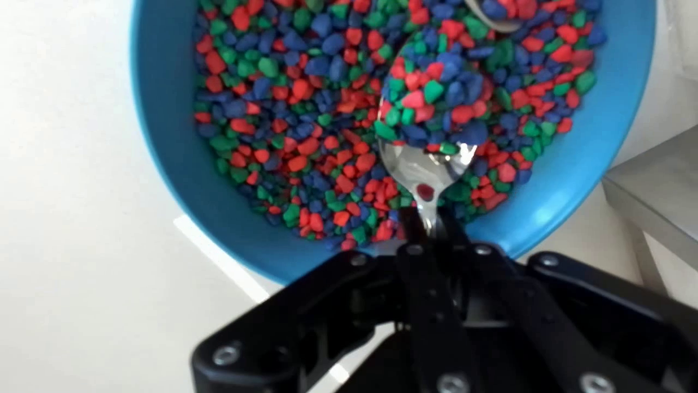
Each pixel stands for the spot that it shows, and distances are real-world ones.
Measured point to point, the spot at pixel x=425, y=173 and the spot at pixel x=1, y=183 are 21 cm apart.
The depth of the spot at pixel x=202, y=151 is 15 cm.
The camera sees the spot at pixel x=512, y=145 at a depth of 18 cm.
